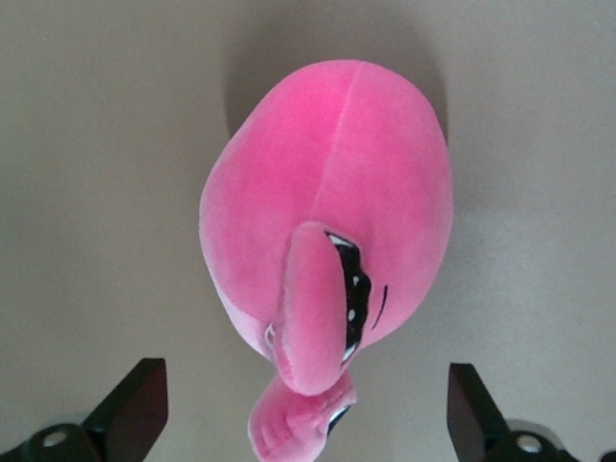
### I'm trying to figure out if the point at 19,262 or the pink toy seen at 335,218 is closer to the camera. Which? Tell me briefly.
The pink toy seen at 335,218 is in front.

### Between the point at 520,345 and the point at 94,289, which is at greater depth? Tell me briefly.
The more distant is the point at 94,289.

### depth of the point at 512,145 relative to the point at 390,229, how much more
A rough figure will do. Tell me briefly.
Close to 3 inches.

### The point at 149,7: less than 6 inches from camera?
no

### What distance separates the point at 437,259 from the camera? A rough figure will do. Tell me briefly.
Its depth is about 10 inches.

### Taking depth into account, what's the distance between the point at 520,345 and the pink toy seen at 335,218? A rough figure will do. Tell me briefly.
9 inches

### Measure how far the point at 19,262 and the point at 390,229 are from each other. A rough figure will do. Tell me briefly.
I get 17 inches.

